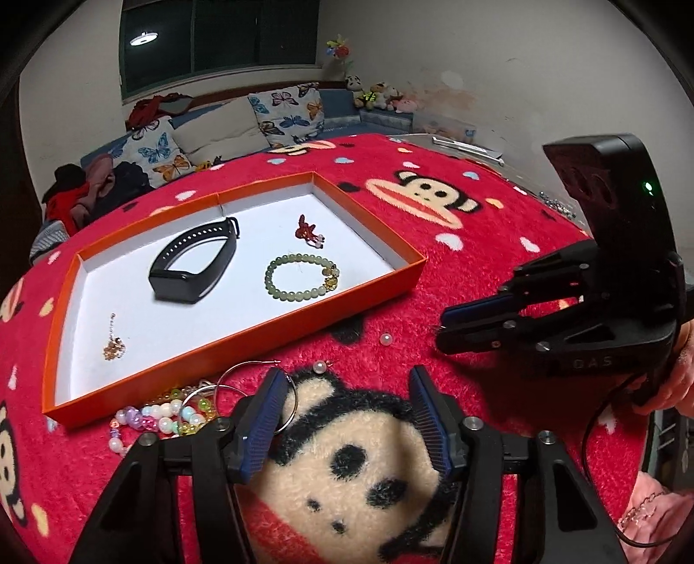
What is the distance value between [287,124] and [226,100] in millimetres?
520

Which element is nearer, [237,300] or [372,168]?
[237,300]

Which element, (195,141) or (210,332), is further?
(195,141)

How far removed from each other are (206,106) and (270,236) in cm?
187.1

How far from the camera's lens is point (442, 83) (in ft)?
4.741

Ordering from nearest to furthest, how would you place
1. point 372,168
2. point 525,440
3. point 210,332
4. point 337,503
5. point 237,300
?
1. point 525,440
2. point 337,503
3. point 210,332
4. point 237,300
5. point 372,168

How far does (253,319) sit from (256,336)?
3.7 cm

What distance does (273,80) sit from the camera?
1819mm

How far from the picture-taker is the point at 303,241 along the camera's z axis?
0.775 ft

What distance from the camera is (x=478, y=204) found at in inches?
13.08

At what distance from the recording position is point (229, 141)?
133.4 centimetres

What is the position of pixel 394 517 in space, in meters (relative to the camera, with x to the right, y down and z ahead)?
(0.023, 0.106, 0.098)

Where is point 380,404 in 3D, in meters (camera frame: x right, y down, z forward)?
(0.018, 0.057, 0.142)

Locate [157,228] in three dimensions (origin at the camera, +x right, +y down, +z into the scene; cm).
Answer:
(-20.1, -7.8, 22.2)

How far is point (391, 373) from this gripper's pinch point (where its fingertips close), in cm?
3.7

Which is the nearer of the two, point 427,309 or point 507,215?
point 427,309

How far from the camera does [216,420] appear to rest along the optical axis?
0.249 ft

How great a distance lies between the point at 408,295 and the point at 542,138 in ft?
6.521

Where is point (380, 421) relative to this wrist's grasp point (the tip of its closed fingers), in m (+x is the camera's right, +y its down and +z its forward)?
(0.018, 0.030, 0.004)

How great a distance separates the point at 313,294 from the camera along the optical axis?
0.190 m

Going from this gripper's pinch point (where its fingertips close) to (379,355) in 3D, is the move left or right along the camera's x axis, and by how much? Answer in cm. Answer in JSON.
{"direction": "right", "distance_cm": 2.0}

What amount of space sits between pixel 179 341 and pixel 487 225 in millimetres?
348

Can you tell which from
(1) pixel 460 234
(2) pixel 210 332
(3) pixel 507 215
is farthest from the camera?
(3) pixel 507 215

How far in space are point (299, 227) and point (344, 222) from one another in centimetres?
4.9

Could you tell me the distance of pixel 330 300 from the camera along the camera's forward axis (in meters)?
0.153

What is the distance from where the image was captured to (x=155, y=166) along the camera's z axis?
1.069m

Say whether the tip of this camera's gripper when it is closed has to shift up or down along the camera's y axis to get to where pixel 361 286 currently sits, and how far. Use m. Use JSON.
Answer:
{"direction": "up", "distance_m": 0.044}
